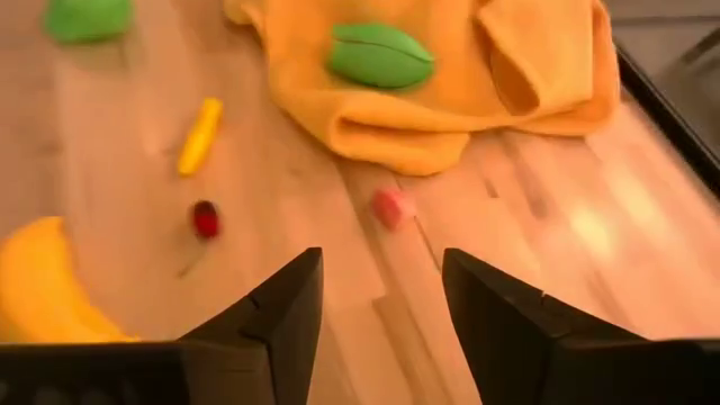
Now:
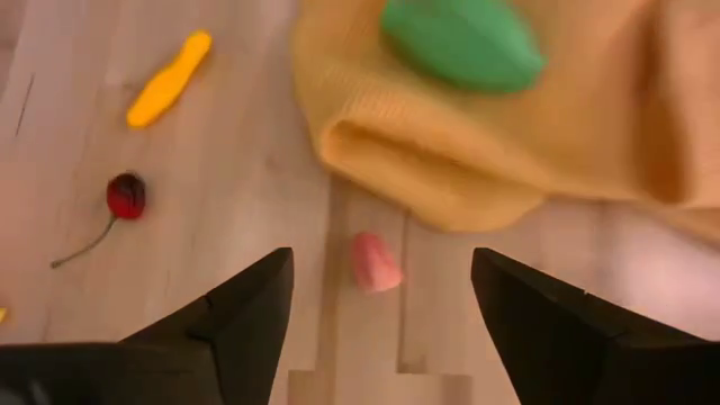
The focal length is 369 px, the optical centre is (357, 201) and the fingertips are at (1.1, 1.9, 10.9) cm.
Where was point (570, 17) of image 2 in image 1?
[434, 28]
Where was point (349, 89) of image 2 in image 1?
[335, 100]
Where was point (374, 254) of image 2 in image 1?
[388, 203]
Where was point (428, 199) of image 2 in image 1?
[405, 159]
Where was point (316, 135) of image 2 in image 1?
[324, 139]
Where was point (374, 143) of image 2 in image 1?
[359, 133]
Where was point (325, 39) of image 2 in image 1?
[300, 79]
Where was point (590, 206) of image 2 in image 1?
[492, 136]
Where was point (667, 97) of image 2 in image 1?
[503, 54]
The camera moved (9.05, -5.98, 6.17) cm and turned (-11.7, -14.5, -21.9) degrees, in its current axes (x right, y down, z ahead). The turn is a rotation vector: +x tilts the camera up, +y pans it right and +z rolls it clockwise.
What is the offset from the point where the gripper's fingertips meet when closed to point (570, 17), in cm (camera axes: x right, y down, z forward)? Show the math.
In image 1: (434, 28)
Lens distortion: small
Without the rotation = (434, 28) rotated by (11.7, 14.5, 21.9) degrees = (650, -29)
Disparity in x = 650 - 570 = 80 px
Pixels from centre = 650 - 357 = 293 px
Depth = (focal length * move right - pixels from centre * move ahead) / disparity = (369 * 9.05 - 293 * 6.17) / 80 = (3339.45 - 1807.81) / 80 = 1531.64 / 80 = 19.1 cm
Right of the camera: about 11.3 cm
Down from the camera: about -9.7 cm
From the fingertips = (right, down, depth) - fingertips = (11.3, -9.7, 19.1) - (1.1, 1.9, 10.9) = (10.2, -11.6, 8.2) cm
Between the fingers? no
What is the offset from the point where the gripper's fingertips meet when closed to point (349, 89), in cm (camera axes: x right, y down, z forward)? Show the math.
In image 1: (335, 100)
Lens distortion: small
Without the rotation = (335, 100) rotated by (11.7, 14.5, 21.9) degrees = (489, 28)
Disparity in x = 489 - 349 = 140 px
Pixels from centre = 489 - 357 = 132 px
Depth = (focal length * move right - pixels from centre * move ahead) / disparity = (369 * 9.05 - 132 * 6.17) / 140 = (3339.45 - 814.44) / 140 = 2525.01 / 140 = 18.0 cm
Right of the camera = (x - centre x) * depth / focal length = (349 - 357) * 18.0 / 369 = -0.4 cm
Down from the camera = (y - centre y) * depth / focal length = (89 - 201) * 18.0 / 369 = -5.5 cm
From the fingertips = (right, down, depth) - fingertips = (-0.4, -5.5, 18.0) - (1.1, 1.9, 10.9) = (-1.5, -7.4, 7.1) cm
Between the fingers? no
